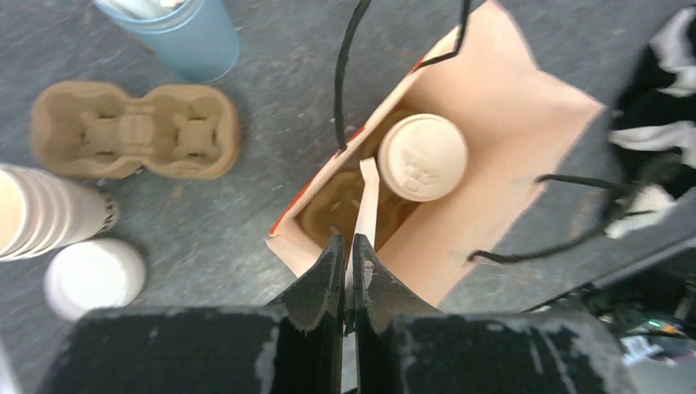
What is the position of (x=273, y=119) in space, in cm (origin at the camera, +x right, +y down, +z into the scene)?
(-10.8, -10.7, 47.9)

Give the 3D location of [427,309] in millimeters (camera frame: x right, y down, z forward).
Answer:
(16, 24, 76)

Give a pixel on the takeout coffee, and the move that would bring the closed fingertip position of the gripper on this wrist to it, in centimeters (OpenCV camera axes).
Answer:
[423, 157], offset (7.1, -5.9, 20.4)

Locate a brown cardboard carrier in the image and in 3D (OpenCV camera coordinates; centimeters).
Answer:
(332, 209), at (-2.7, 1.5, 45.9)

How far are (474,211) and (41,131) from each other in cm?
45.7

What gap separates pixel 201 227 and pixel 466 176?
1.108 ft

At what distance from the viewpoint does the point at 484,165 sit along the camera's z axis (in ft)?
1.133

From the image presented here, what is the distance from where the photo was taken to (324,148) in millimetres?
486

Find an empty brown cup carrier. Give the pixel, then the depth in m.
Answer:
(135,131), 0.392 m

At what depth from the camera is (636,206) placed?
0.472m

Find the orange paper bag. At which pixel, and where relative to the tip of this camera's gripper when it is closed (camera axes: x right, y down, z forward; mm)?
(509,163), offset (133, -48, 148)

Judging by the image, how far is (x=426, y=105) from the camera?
38.2 cm

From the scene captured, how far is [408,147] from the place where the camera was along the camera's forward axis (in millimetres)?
351

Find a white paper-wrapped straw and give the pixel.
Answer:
(368, 197)

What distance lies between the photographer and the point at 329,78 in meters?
0.488

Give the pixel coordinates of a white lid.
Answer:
(94, 275)

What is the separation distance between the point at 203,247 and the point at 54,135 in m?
0.206

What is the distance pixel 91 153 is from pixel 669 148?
727 mm

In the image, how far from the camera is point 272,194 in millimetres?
476

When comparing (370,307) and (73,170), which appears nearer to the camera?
(370,307)

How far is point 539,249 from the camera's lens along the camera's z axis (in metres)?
0.508

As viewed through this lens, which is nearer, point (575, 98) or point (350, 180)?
point (575, 98)

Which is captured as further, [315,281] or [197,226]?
[197,226]
